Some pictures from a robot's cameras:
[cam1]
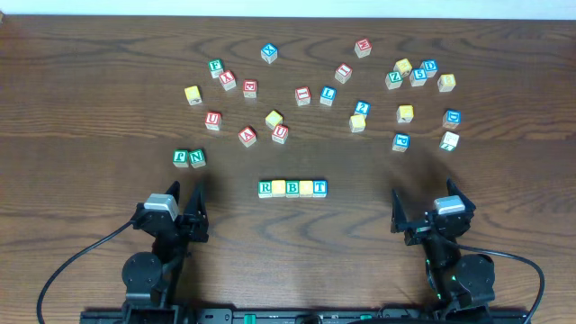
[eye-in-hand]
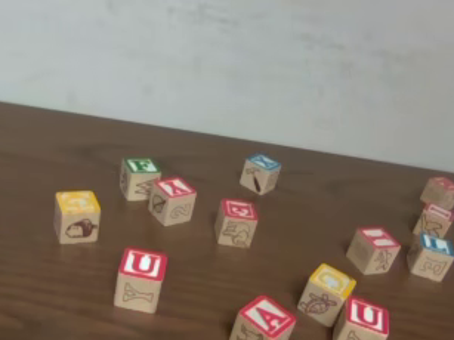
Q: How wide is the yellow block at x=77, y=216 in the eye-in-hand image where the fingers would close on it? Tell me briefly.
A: 3.4 centimeters or so.
